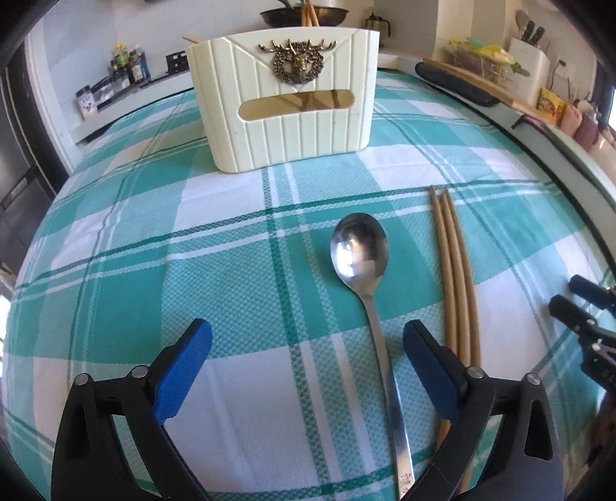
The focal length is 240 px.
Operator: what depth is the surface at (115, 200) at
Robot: 20.0 cm
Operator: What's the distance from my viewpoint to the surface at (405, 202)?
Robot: 17.5 cm
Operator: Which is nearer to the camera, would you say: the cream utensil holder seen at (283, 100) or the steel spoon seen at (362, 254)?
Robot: The steel spoon
